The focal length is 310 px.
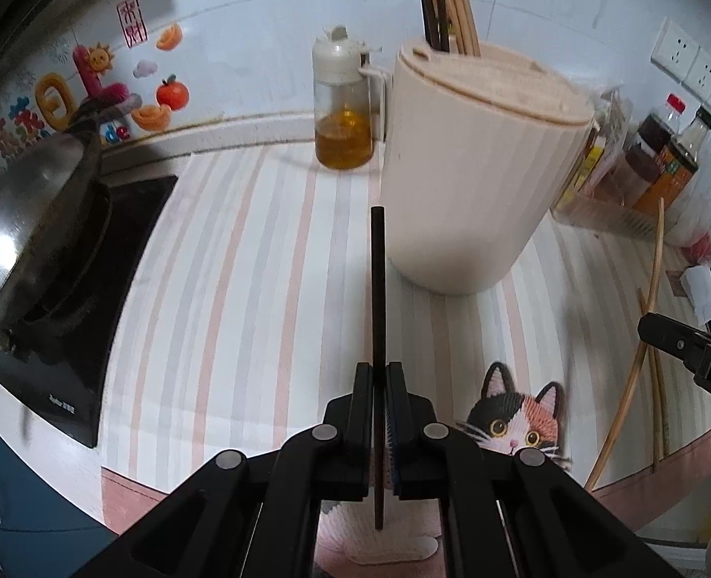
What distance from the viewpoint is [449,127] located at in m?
0.148

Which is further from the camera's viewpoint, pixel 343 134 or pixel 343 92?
pixel 343 134

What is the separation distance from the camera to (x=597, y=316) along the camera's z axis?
0.280 metres

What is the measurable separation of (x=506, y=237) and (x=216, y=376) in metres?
0.283

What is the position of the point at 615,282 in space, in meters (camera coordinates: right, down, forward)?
(0.337, -0.009, 0.299)

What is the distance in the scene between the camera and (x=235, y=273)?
0.318 metres

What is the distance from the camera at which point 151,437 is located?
0.237 meters

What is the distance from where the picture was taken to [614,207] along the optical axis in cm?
29.9

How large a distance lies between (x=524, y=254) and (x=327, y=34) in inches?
13.00

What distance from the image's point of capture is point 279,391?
0.262 meters

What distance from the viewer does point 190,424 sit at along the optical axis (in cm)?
24.6

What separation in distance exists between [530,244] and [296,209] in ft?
0.930

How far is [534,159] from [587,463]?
29.0 centimetres

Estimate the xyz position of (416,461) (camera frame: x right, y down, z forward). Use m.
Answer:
(0.015, 0.045, 0.071)

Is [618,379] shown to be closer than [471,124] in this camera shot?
No

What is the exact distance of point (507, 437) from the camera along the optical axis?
0.232 m

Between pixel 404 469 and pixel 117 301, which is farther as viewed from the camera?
pixel 117 301

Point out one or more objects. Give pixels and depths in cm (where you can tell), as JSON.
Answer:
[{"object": "wok", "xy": [31, 209]}, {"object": "black chopstick", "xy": [377, 290]}, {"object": "oil dispenser", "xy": [342, 108], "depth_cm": 30.7}, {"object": "cat-patterned mat", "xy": [520, 417], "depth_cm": 23.9}, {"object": "beige ribbed chopstick holder", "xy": [475, 164], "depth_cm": 15.9}]
